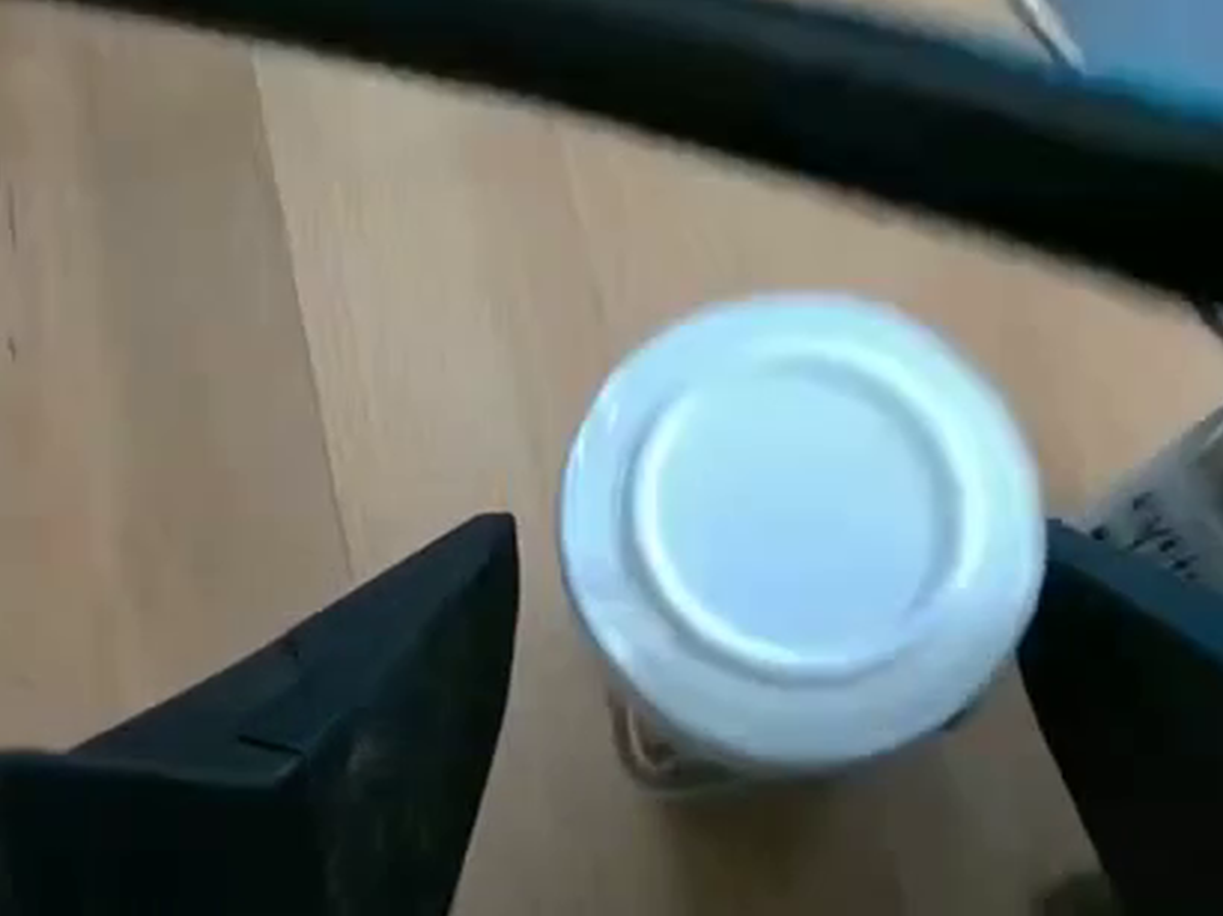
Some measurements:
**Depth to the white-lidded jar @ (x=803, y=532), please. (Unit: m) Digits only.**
0.088

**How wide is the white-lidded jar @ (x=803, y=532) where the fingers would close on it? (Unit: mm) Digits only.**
46

